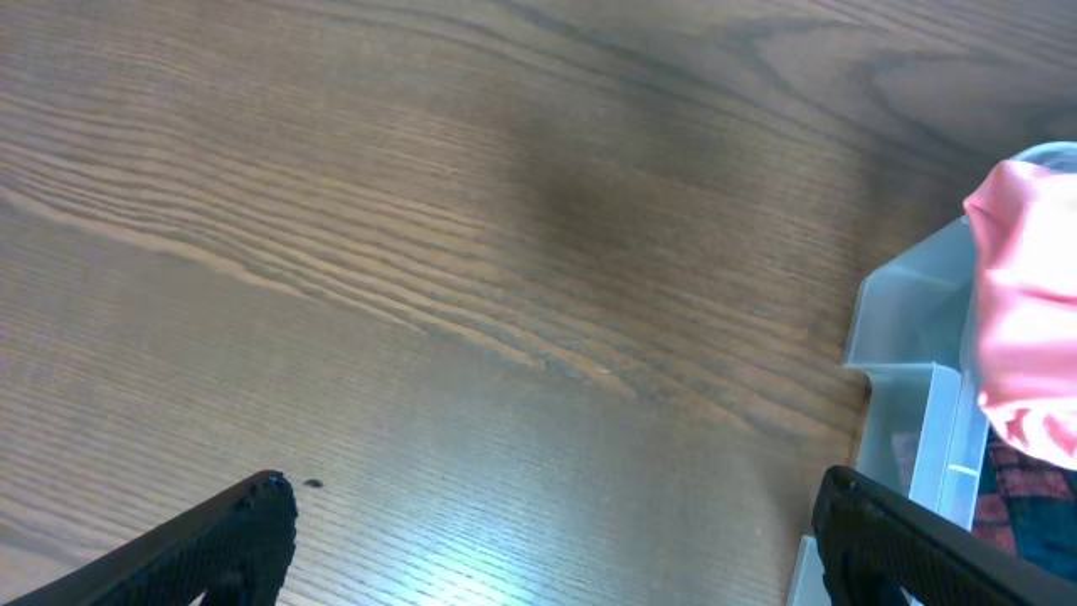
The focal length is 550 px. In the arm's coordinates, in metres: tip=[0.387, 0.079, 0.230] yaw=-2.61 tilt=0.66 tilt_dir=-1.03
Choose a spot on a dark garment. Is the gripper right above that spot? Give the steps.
Dark garment: pixel (1027, 504)
Going straight down, the gripper lands at: (539, 438)
Offset right in the picture: about 0.223 m
Offset up in the picture: about -0.022 m
Picture right, in the arm's axes = (cos(yaw), sin(yaw)) = (cos(-2.61), sin(-2.61)) = (-0.862, -0.507)
Picture up, in the arm's axes = (-sin(yaw), cos(yaw)) = (0.507, -0.862)
Move = offset right * picture right + offset up * picture up = 0.223 * (-0.862, -0.507) + (-0.022) * (0.507, -0.862) = (-0.203, -0.094) m
Target = tip + move = (0.387, 0.079) + (-0.203, -0.094) = (0.184, -0.015) m
Distance to move = sqrt((-0.203)^2 + (-0.094)^2) = 0.224 m
Lined up (within 0.02 m)? 0.224 >= 0.02, so no
